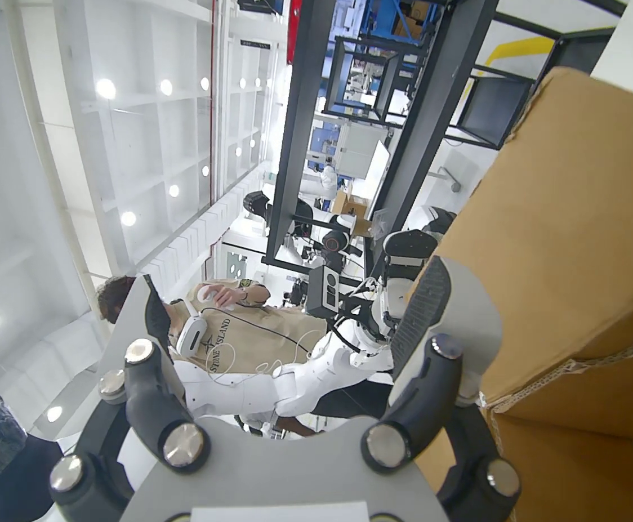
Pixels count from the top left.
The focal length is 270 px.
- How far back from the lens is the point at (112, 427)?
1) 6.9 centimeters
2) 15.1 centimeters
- 1
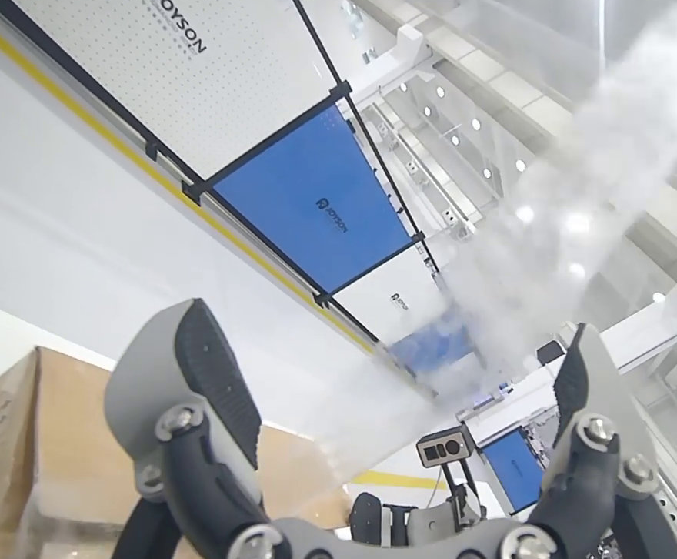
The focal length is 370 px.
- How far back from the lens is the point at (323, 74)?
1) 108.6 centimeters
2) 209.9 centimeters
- 2
